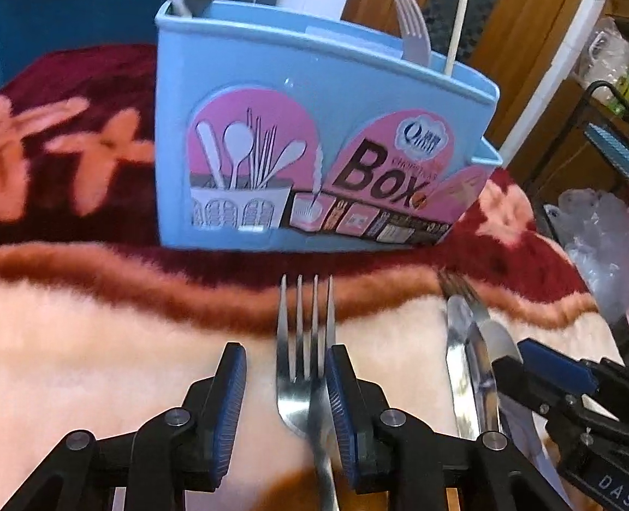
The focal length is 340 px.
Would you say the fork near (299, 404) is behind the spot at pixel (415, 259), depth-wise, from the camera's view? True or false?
false
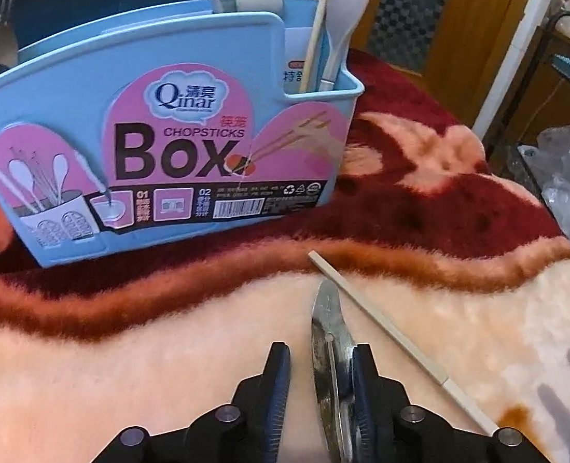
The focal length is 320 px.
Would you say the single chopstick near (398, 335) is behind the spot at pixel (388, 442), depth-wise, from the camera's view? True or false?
true
